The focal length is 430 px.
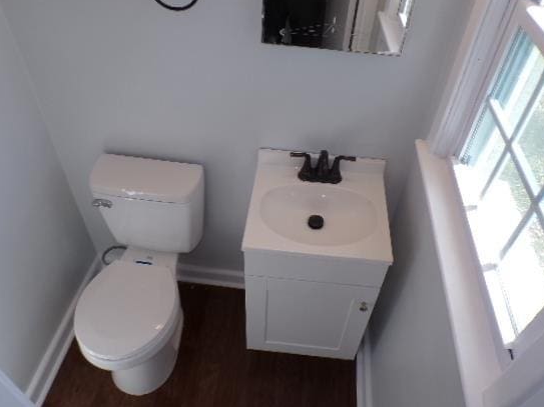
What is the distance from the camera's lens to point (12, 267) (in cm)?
152

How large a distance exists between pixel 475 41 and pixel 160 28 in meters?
0.89

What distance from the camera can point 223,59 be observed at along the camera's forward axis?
1.35 meters

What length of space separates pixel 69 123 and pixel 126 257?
569mm

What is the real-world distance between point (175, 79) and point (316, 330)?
3.38 feet

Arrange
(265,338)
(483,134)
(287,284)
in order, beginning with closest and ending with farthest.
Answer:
(483,134) → (287,284) → (265,338)

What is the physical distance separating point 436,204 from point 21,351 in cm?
156

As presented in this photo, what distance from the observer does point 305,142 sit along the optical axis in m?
1.55

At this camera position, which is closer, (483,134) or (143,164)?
(483,134)

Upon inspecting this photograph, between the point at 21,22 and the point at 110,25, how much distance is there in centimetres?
28

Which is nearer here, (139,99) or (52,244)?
(139,99)

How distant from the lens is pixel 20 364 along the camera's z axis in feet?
5.36

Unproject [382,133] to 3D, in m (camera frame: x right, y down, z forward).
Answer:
(0.38, -0.24, 1.49)

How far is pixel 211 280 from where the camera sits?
84.6 inches

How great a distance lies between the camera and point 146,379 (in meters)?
1.71

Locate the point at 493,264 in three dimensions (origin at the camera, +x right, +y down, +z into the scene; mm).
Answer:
(512, 141, 980)

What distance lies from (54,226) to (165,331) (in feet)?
2.14

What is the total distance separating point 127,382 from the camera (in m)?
1.71

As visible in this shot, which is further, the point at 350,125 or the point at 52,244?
the point at 52,244

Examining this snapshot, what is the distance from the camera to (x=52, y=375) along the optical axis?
5.90ft

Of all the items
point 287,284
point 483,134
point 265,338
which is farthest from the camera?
point 265,338

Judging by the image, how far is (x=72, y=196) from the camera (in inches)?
73.1

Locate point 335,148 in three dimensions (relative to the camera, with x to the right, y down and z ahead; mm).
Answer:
(229, -200, 1552)
